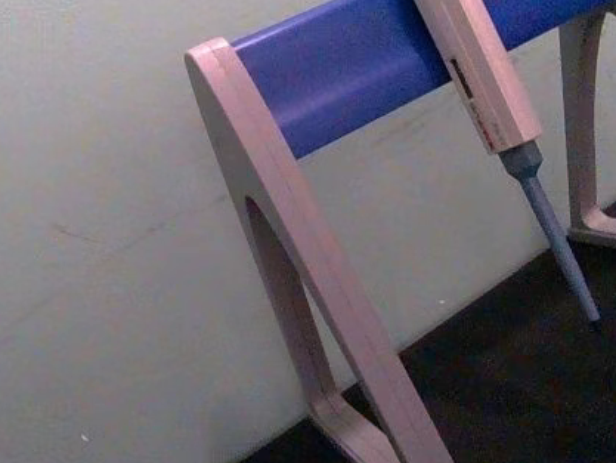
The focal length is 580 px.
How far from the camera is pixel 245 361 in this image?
0.422m

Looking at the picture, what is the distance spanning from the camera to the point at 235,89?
192 mm

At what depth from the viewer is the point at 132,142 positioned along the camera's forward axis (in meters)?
0.361

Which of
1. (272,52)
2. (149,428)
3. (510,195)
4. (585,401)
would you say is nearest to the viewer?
(272,52)

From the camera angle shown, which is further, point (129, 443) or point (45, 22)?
point (129, 443)

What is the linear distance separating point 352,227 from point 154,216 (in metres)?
0.142

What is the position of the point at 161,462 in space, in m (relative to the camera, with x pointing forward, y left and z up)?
(0.416, 0.103, -0.161)

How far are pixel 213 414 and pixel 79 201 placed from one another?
0.588 ft

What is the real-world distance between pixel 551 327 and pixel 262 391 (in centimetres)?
20.1

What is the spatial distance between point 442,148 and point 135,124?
22.5 centimetres

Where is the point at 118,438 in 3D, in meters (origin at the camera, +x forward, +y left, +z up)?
(0.401, 0.129, -0.140)

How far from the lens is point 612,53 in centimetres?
48.4

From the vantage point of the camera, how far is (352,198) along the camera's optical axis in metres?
0.422

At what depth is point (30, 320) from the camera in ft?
1.186

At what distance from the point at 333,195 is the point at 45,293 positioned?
202mm

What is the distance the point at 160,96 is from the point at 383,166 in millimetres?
166

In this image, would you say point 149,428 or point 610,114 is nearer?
point 149,428

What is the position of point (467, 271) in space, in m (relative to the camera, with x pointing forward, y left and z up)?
(0.469, -0.124, -0.030)

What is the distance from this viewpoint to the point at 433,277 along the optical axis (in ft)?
1.506

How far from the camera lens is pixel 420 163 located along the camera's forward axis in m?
0.435

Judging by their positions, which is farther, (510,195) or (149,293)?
(510,195)

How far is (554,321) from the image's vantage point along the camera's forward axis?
382 millimetres

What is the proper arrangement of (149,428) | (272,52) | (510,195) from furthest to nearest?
(510,195) > (149,428) > (272,52)
